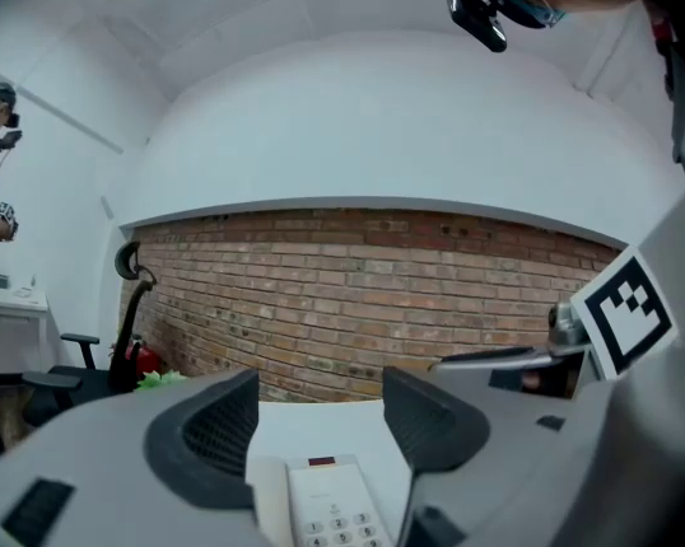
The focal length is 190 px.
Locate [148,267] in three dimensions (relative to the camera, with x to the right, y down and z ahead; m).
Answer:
(-1.380, -0.048, 0.980)

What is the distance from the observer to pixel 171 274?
919 mm

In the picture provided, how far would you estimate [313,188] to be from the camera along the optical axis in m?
0.684

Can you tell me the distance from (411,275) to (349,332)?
31.8cm

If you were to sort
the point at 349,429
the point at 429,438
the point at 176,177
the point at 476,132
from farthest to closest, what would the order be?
the point at 176,177 → the point at 476,132 → the point at 349,429 → the point at 429,438

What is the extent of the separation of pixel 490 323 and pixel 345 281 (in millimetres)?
584

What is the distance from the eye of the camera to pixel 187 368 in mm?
788

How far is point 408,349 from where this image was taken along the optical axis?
0.666 meters

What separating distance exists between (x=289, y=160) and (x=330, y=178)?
0.219m

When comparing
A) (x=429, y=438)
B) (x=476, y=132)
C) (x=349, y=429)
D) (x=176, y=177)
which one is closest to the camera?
(x=429, y=438)

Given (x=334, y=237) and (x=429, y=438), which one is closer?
(x=429, y=438)

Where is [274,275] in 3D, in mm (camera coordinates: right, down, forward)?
(-295, 8, 799)

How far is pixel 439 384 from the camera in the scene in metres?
0.065

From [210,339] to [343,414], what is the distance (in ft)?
2.458

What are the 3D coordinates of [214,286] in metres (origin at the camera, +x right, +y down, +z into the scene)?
(-0.642, 0.067, 0.842)

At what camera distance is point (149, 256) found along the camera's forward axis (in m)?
0.999

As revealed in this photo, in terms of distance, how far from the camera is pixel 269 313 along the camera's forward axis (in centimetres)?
77.1

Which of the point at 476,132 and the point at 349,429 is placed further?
the point at 476,132

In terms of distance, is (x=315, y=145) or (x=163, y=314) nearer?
(x=315, y=145)

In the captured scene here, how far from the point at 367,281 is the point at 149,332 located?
142.1cm

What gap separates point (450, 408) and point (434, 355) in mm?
719

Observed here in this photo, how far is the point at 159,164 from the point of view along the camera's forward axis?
96.1cm

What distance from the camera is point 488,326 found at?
2.078 feet
